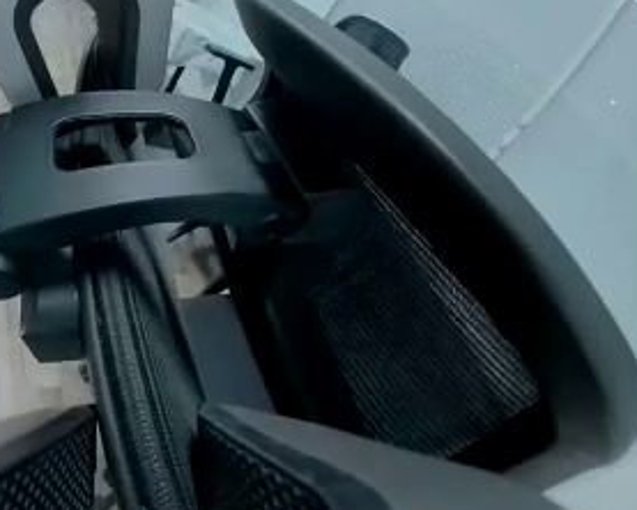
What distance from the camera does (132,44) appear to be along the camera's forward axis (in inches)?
5.73

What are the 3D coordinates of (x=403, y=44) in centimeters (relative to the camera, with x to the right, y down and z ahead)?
(35.3, -73.1, 122.8)

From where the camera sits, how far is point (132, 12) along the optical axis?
0.14m

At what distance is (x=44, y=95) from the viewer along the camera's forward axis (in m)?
0.13

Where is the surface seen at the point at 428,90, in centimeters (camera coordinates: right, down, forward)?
(49.0, -65.5, 146.6)

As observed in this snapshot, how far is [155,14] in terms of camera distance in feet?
0.47

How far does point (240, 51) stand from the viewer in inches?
58.20

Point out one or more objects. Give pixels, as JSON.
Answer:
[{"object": "mesh strip", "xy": [136, 373]}]

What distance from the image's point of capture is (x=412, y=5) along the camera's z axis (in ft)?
4.79

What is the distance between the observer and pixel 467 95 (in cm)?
137.5

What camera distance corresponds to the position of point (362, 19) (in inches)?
50.18
